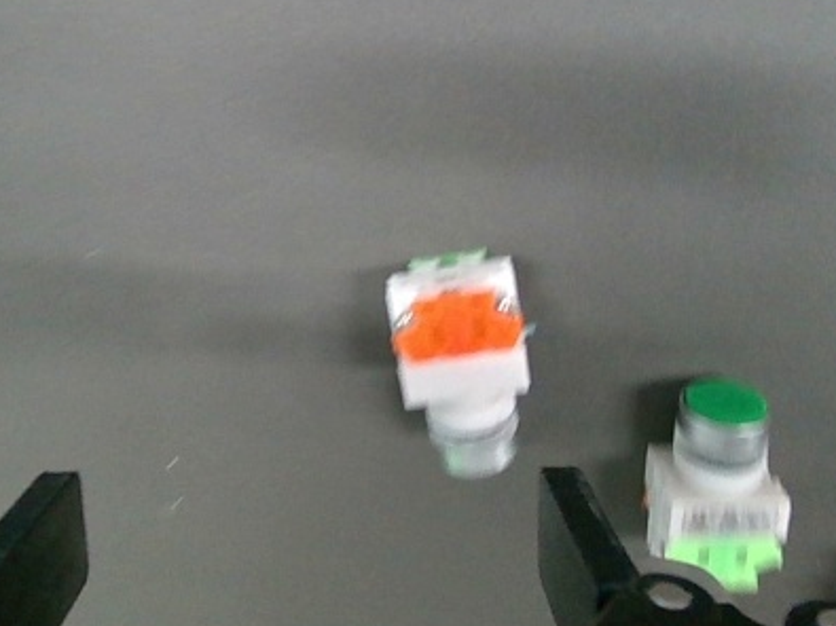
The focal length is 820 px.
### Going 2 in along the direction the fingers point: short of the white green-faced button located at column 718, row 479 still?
yes

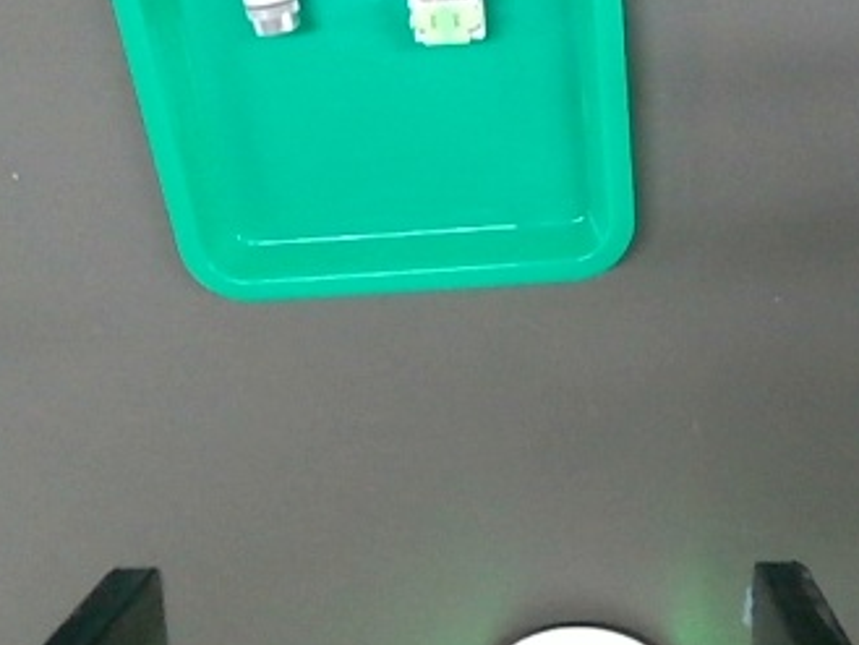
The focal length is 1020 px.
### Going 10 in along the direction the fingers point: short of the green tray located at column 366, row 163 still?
yes

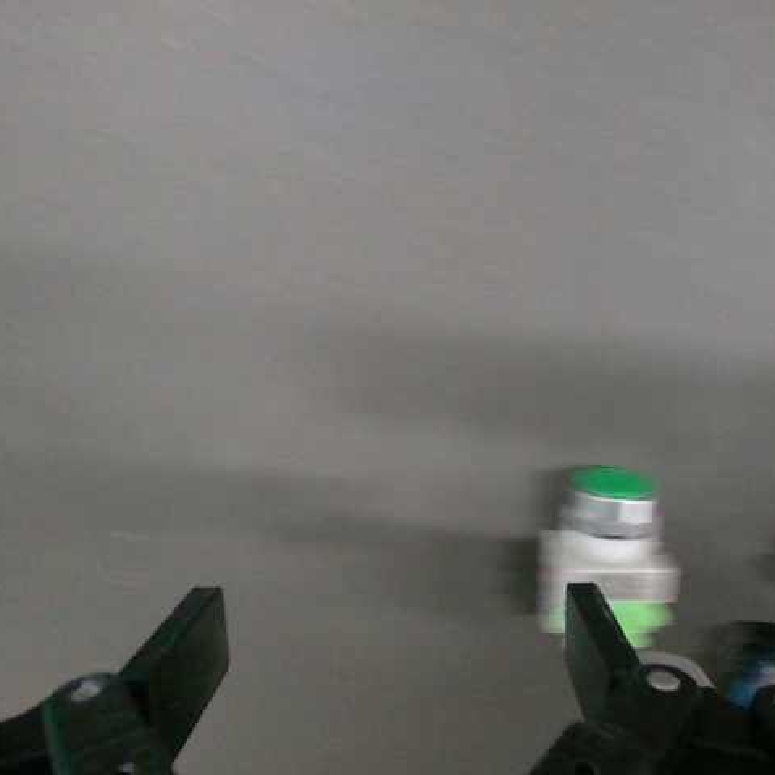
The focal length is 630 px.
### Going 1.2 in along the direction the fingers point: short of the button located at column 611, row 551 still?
yes

